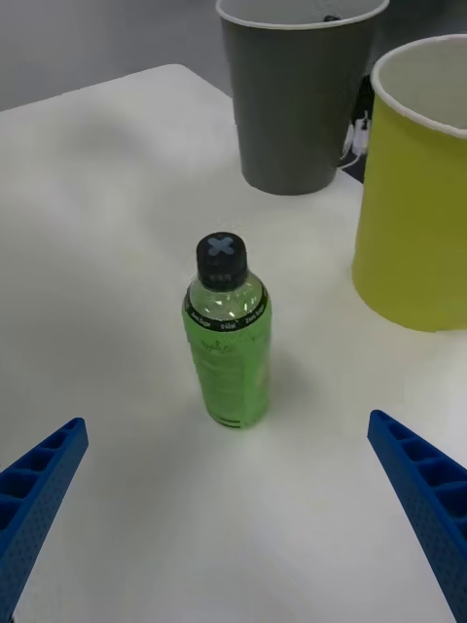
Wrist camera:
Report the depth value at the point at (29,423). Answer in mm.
roughly 375 millimetres
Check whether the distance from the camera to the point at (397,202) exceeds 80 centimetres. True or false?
false
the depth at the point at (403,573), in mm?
roughly 288 millimetres
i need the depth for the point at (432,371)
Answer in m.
roughly 0.393 metres
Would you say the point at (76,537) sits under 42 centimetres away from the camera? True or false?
true
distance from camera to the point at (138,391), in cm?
roughly 39.6 centimetres
